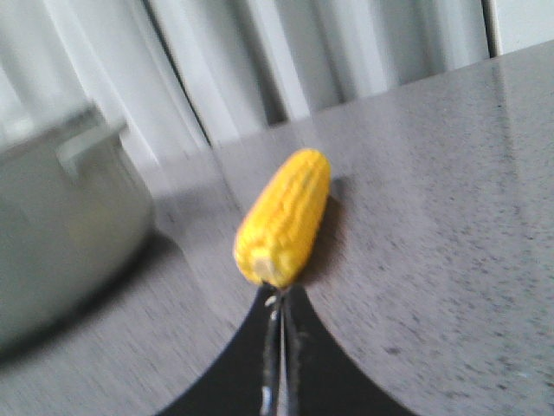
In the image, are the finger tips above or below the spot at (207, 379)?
Above.

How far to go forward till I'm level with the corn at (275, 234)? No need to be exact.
6 inches.

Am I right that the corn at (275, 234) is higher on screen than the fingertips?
Yes.

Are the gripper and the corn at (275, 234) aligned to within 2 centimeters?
No.

